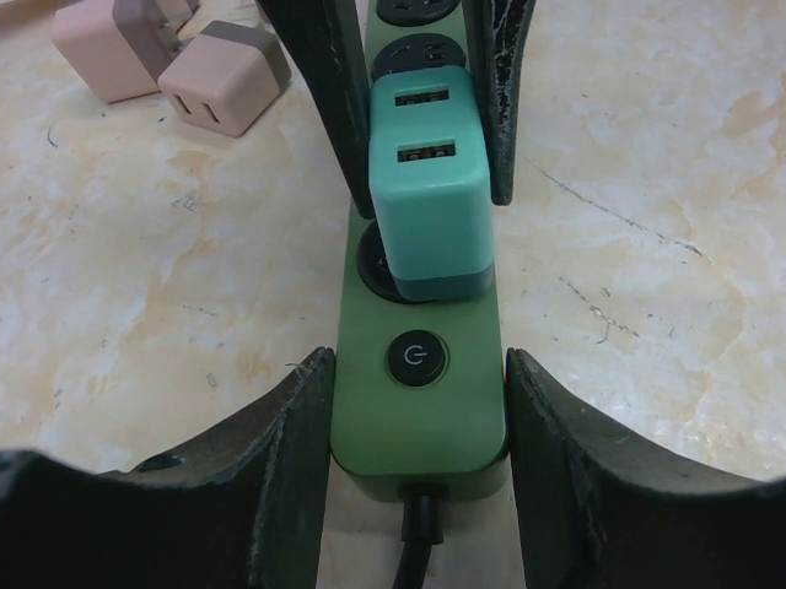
Q: Tell me the distance from the camera to the green power strip. Measure in m. A rough figure will do.
A: 0.13 meters.
Q: length the teal USB plug please
Measure in m. A rough figure will do.
A: 0.06 meters.
Q: More than 0.04 meters wide: is that true of the teal USB plug? Return a boolean.
A: False
Q: What's the 3D distance the teal USB plug at (429, 162) to the green power strip at (418, 435)? Measure in m. A rough figure will do.
A: 0.06 meters.
